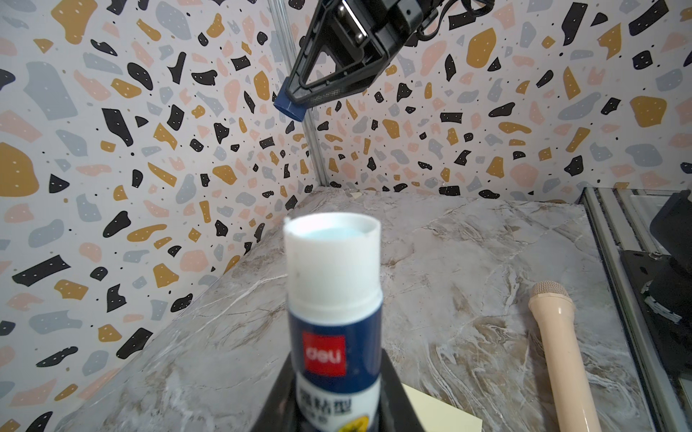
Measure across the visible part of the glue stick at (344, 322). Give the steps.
Actual size ≈ 2.2 cm
Opposite edges: (289, 324), (381, 321)
Apparent size = √((381 - 289)² + (324 - 321)²) = 92 px
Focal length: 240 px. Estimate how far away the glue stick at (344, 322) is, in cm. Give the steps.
Distance = focal length × actual size / apparent size = 240 × 2.2 / 92 = 5.7 cm
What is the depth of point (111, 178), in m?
0.423
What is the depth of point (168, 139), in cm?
48.7
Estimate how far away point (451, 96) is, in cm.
59.2
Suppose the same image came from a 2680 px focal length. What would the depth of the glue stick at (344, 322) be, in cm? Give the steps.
Distance = focal length × actual size / apparent size = 2680 × 2.2 / 92 = 64.1 cm
